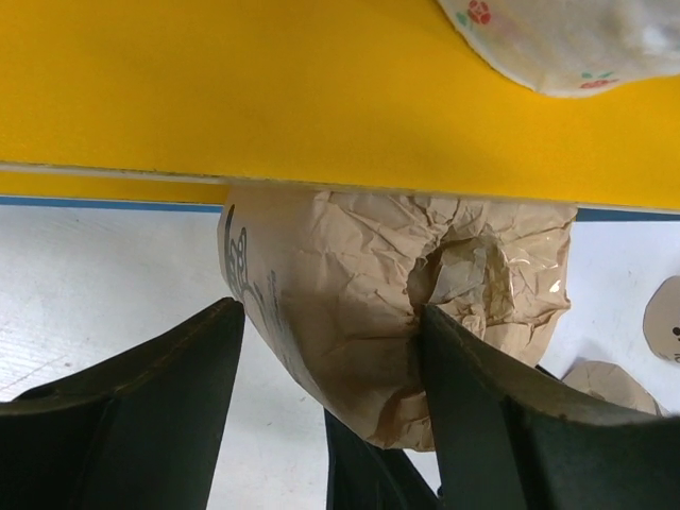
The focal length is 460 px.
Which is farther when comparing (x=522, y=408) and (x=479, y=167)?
(x=479, y=167)

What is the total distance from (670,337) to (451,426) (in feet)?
1.839

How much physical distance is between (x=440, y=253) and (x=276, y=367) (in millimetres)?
273

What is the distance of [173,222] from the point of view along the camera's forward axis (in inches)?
13.68

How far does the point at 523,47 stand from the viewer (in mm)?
105

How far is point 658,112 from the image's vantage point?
0.142 m

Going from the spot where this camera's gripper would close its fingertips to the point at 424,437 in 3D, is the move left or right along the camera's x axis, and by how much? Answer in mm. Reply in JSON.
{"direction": "right", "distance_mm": 28}

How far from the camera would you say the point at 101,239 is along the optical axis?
1.081ft

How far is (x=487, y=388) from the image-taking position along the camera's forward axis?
8.0cm

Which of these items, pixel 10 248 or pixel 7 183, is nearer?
pixel 7 183

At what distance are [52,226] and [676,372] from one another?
0.718 metres

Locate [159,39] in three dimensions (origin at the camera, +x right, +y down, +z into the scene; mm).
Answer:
(-34, -41, 87)

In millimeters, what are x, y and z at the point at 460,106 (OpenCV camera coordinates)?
(30, -37, 114)

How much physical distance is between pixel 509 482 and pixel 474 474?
2.0 cm

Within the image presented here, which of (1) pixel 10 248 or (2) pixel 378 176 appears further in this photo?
(1) pixel 10 248

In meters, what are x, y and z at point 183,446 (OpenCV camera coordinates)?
(-0.034, 0.042, 0.100)

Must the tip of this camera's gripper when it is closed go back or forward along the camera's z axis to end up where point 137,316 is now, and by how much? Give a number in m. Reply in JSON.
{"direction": "forward", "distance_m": 0.192}

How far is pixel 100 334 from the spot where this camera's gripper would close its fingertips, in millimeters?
253

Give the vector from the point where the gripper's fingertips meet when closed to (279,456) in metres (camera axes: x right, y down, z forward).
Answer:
(-0.047, 0.153, 0.240)

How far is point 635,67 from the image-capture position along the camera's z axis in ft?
0.328

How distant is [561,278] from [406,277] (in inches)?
2.53

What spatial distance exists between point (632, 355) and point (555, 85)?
560 mm

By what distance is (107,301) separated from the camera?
0.333m

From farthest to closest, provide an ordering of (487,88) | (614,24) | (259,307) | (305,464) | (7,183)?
1. (305,464)
2. (7,183)
3. (259,307)
4. (487,88)
5. (614,24)

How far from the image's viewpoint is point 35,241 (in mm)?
314

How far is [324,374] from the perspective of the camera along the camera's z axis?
0.406 feet

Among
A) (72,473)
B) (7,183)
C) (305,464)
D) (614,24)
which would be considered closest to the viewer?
(72,473)
